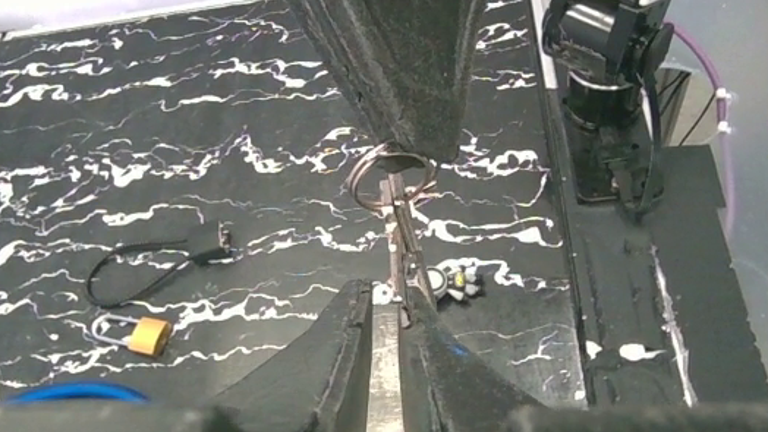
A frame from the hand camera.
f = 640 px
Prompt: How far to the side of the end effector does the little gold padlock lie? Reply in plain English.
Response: It comes to 19.9 centimeters left.

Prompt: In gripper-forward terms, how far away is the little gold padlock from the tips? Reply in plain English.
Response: Something like 18.5 centimeters.

